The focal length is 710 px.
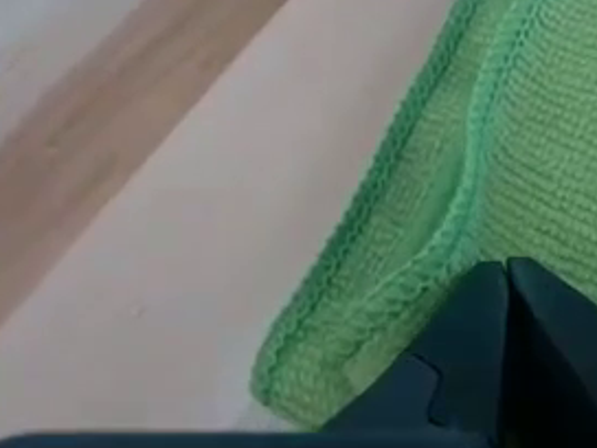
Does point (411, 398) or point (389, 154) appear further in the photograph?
point (389, 154)

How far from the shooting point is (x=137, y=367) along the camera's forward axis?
0.129m

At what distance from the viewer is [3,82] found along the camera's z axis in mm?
160

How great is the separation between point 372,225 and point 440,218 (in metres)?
0.012

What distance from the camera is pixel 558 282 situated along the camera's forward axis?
92mm

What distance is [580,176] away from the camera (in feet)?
0.388

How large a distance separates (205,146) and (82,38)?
4.1cm

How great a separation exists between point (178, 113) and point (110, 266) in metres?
0.033

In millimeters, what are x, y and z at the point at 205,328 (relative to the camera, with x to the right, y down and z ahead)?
(-15, 18, 129)

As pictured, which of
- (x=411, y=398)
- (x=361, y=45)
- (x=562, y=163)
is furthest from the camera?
(x=361, y=45)

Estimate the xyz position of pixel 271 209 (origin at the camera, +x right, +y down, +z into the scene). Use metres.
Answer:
(-0.005, -0.003, 0.136)

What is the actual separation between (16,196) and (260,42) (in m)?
0.056

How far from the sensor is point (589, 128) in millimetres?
120

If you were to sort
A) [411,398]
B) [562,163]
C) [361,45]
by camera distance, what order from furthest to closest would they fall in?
[361,45] > [562,163] > [411,398]

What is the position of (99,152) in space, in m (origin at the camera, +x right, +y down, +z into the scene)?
(-0.038, -0.014, 0.148)

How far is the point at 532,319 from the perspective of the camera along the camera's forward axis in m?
0.082

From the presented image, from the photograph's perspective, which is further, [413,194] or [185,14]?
[185,14]

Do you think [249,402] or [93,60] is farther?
[93,60]

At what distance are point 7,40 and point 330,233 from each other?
8.6 cm

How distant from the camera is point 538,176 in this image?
0.120m

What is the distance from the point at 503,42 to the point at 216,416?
0.271 feet

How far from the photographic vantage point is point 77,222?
0.143 m

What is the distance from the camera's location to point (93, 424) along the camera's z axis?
127mm
